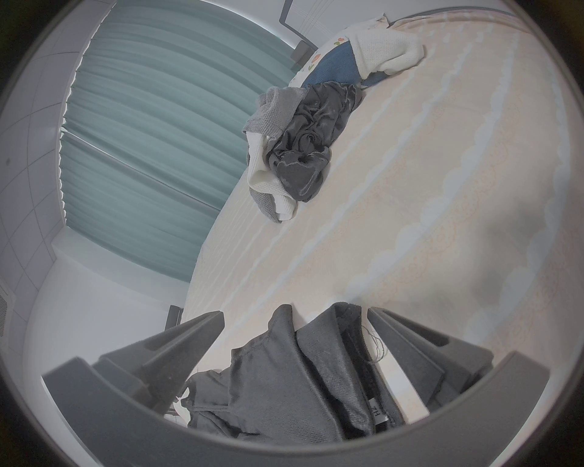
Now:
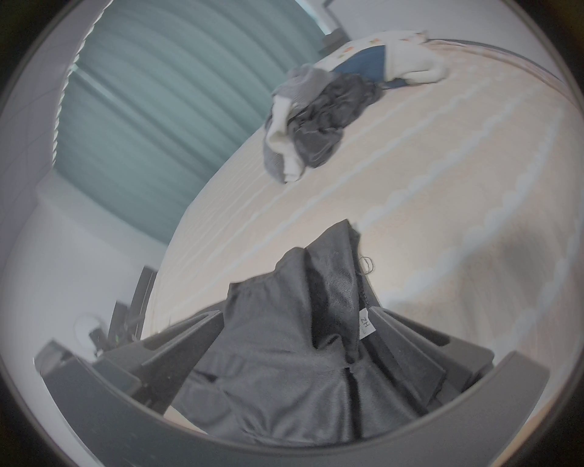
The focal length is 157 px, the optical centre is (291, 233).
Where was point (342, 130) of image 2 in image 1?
[328, 150]
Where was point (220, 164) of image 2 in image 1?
[225, 198]
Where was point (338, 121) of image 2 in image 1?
[321, 141]
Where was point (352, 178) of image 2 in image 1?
[349, 212]
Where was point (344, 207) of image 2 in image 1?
[344, 255]
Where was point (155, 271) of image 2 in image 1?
[181, 309]
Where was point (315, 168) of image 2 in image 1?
[307, 203]
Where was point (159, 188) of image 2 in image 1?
[171, 231]
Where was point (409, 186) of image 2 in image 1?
[421, 218]
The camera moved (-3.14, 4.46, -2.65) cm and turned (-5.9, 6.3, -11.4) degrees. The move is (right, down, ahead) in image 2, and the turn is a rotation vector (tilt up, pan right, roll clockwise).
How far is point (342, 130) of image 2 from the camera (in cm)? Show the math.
Same point in image 1: (328, 150)
Lens distortion: too large to triangulate
Depth by eye ≈ 26.2 cm
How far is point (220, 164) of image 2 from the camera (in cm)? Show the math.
Same point in image 1: (225, 198)
Lens distortion: too large to triangulate
Depth by eye ≈ 146.6 cm
